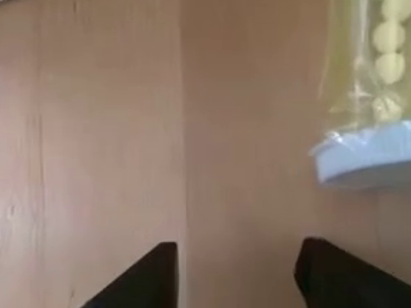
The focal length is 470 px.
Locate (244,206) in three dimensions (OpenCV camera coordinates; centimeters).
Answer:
(0.8, 1.2, 10.1)

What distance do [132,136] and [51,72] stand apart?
0.032m

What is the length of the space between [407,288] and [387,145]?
1.01 inches

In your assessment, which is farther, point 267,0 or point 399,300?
point 267,0

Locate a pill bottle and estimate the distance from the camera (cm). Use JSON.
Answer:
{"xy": [390, 46], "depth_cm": 8.8}

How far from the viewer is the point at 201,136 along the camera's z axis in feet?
0.348

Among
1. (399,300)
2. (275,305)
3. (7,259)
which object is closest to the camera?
(399,300)

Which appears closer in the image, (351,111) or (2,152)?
(351,111)

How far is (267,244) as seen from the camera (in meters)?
0.099

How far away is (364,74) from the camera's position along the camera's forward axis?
0.297 feet

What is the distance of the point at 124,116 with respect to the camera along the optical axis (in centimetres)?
11.5

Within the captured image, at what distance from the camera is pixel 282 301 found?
0.319 ft

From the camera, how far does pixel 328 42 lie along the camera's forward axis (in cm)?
9.5

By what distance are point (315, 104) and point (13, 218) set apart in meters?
0.087

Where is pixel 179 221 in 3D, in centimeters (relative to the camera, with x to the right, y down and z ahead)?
(-0.6, 1.6, 10.7)

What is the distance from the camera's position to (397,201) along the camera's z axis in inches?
3.51

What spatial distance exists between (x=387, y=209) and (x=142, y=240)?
5.6 centimetres

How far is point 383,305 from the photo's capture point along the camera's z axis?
7.4 cm
